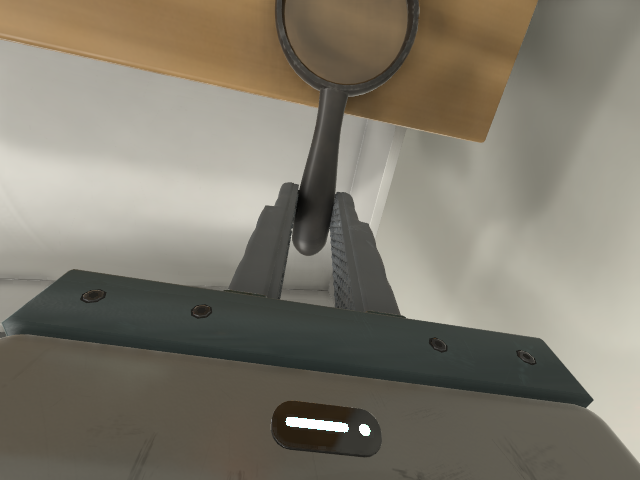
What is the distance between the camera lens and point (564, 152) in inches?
16.08

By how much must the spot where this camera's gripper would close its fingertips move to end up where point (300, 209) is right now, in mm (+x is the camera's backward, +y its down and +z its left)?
(11, 5, 9)

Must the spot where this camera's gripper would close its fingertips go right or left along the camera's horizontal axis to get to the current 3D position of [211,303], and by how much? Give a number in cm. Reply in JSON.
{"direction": "left", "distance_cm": 2.3}

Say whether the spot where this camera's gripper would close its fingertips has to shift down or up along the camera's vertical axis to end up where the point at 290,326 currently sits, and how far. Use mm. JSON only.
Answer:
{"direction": "down", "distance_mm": 45}

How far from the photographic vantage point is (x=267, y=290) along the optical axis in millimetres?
98

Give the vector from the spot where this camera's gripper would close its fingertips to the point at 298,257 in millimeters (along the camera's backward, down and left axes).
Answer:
(-214, 49, 26)

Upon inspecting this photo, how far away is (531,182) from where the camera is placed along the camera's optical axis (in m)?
0.450

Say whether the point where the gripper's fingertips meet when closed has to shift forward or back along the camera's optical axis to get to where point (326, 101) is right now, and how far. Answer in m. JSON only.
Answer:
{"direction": "back", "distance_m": 0.024}

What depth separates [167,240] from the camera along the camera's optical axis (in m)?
0.369

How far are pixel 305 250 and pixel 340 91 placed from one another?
3.98 inches

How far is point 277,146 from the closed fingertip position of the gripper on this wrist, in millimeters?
177

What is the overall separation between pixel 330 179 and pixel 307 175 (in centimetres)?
1.5

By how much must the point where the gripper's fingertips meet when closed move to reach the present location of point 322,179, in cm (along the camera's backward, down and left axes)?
(1.6, -1.4, -0.5)

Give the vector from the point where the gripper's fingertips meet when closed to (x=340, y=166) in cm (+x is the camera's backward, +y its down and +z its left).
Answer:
(-17.5, -6.8, -3.0)

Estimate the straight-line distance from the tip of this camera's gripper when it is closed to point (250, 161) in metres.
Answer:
0.180

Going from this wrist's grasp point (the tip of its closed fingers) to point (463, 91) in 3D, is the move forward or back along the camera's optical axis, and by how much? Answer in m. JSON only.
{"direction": "forward", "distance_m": 0.029}

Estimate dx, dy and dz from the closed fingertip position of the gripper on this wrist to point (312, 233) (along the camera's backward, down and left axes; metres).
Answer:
(0.009, 0.020, 0.001)

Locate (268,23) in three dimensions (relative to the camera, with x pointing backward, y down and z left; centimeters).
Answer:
(-18.9, -13.6, 3.2)

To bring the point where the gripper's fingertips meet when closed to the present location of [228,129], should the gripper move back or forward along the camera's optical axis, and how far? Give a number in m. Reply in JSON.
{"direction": "forward", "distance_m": 0.128}

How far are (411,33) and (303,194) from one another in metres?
0.113
